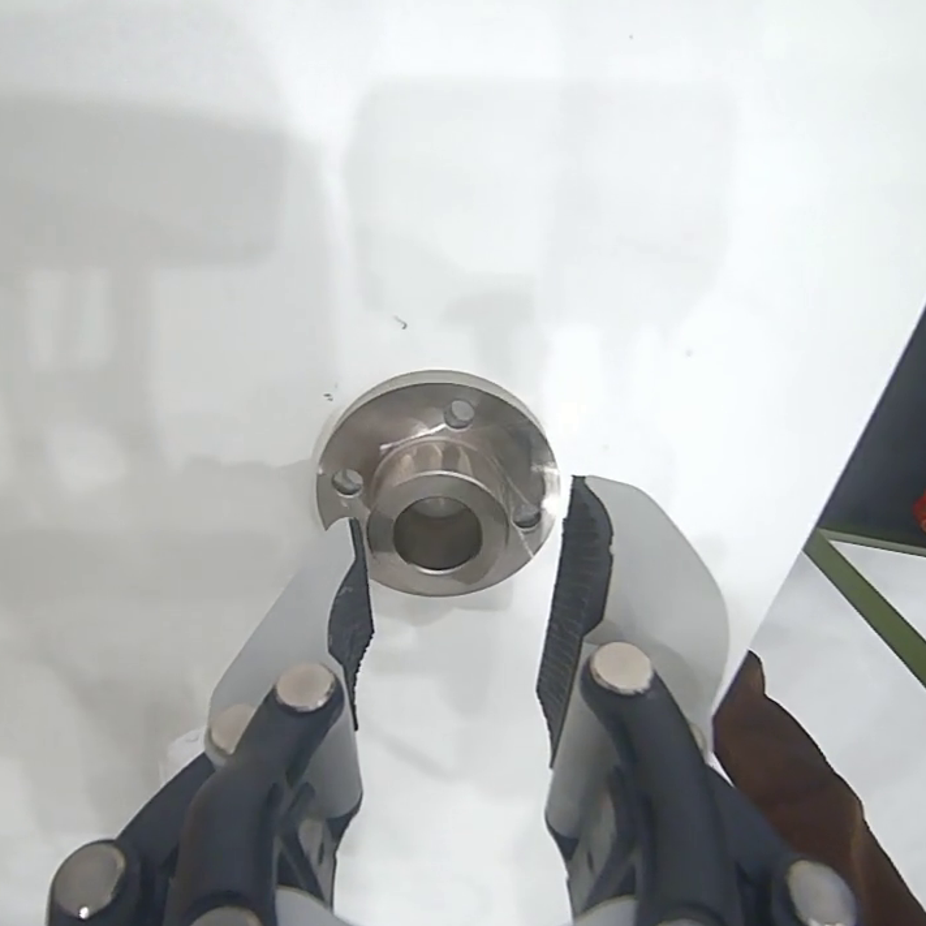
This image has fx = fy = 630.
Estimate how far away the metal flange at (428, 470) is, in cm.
13.1
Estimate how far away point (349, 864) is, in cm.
23.6
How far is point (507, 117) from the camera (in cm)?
10.9
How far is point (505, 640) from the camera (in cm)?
17.5
